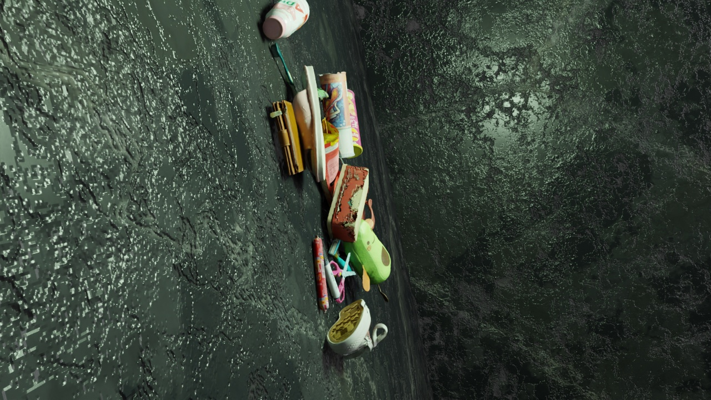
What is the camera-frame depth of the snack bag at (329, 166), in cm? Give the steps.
Edges: (329, 122), (329, 203)
Actual span parallel to the image plane ≈ 18.6 cm
Span in the image = 203 - 122 = 81 px
Focal length ≈ 510 px
Distance from the camera = focal length * actual span / span in the image = 510 * 18.6 / 81 = 117.1 cm
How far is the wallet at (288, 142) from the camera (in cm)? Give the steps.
Edges: (277, 101), (301, 172)
Actual span parallel to the image plane ≈ 13.5 cm
Span in the image = sqrt((301 - 277)^2 + (172 - 101)^2) = 75 px
Distance from the camera = focal length * actual span / span in the image = 510 * 13.5 / 75 = 91.8 cm
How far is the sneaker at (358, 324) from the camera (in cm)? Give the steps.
Edges: (327, 344), (369, 308)
Actual span parallel to the image plane ≈ 11.1 cm
Span in the image = sqrt((369 - 327)^2 + (344 - 308)^2) = 55 px
Distance from the camera = focal length * actual span / span in the image = 510 * 11.1 / 55 = 102.9 cm
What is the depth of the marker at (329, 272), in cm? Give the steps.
Edges: (323, 251), (338, 299)
Actual span parallel to the image plane ≈ 10.4 cm
Span in the image = sqrt((338 - 323)^2 + (299 - 251)^2) = 50 px
Distance from the camera = focal length * actual span / span in the image = 510 * 10.4 / 50 = 106.1 cm
